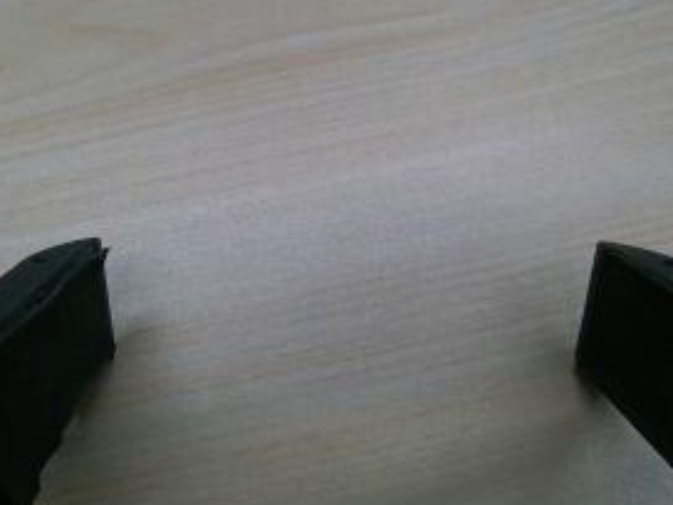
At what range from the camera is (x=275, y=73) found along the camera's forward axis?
0.13 m

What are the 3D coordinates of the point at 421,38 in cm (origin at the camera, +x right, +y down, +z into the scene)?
(2.2, -5.5, 13.8)

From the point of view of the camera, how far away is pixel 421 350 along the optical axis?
102mm

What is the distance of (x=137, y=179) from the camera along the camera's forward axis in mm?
114

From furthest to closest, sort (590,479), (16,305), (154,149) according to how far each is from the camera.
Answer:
(154,149)
(590,479)
(16,305)

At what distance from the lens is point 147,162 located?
0.12 meters

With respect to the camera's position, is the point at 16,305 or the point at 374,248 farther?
the point at 374,248

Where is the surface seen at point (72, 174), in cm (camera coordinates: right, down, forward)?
(-5.8, -1.7, 11.4)

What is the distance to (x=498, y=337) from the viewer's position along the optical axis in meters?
0.10

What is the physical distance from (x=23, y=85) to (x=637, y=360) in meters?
0.14

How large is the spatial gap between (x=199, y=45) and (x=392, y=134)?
0.179ft

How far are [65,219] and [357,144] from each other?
0.215 ft

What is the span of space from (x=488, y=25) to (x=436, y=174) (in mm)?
51

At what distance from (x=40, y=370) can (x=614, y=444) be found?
93 mm

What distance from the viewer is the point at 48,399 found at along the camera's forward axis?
68 millimetres

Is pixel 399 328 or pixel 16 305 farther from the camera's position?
pixel 399 328

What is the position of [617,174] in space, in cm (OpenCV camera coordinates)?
(6.2, -1.7, 12.3)

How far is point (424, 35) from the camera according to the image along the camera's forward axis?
13.9 cm

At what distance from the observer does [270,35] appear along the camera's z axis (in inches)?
5.34

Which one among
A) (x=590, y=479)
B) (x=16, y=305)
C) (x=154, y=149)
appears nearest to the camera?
(x=16, y=305)

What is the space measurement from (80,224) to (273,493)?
0.07 metres

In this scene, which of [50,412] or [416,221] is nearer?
[50,412]

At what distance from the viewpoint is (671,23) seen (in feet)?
0.48
